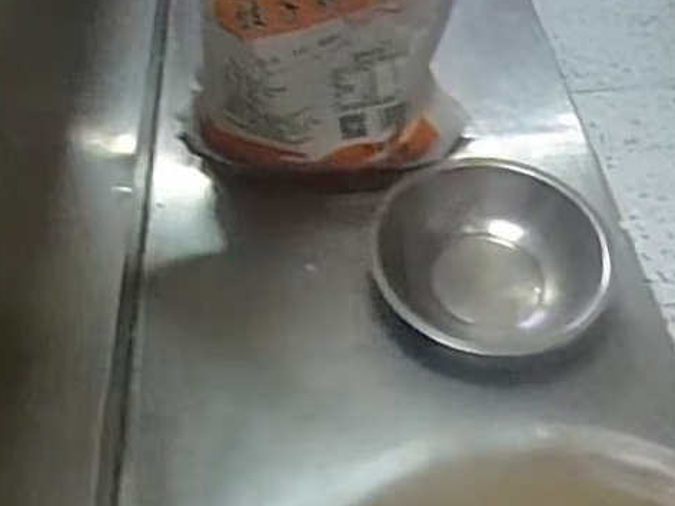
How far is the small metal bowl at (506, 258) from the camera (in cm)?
65.3
